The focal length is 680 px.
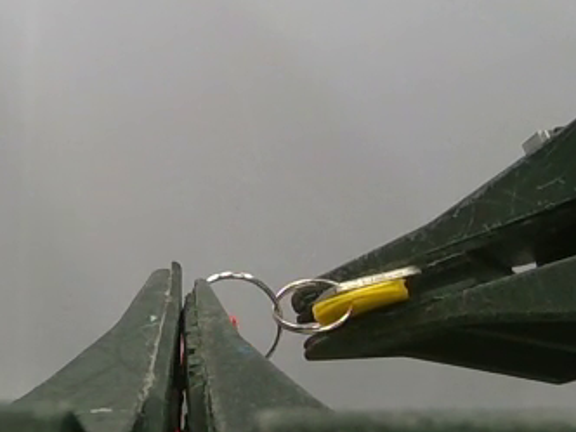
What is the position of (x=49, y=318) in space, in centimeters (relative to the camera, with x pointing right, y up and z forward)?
(-28.0, -12.1, 77.0)

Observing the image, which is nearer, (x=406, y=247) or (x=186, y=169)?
(x=406, y=247)

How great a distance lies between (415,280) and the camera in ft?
0.572

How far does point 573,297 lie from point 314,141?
1.769 feet

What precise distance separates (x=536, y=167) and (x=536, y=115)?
53.3 centimetres

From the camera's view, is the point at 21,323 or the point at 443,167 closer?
the point at 443,167

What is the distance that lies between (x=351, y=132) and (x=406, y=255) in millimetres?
517

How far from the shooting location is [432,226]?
0.561 feet

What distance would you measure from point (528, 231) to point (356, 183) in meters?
0.529

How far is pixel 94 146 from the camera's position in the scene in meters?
0.703

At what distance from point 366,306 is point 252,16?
533mm

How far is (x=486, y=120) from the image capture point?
668 millimetres

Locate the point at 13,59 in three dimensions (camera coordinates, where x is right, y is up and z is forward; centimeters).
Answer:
(-28.9, 16.5, 68.3)

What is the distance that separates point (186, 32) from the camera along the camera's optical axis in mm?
661

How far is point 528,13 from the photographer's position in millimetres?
638

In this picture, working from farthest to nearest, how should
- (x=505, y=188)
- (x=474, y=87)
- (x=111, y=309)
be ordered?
(x=111, y=309)
(x=474, y=87)
(x=505, y=188)

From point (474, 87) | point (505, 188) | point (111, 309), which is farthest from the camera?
point (111, 309)

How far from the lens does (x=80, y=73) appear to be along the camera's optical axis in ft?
2.235

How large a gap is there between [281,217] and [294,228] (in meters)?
0.017

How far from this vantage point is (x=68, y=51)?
0.675 meters

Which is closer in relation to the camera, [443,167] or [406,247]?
[406,247]

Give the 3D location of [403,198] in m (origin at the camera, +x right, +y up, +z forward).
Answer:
(0.111, 0.017, 0.695)

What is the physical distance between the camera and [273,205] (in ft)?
2.323
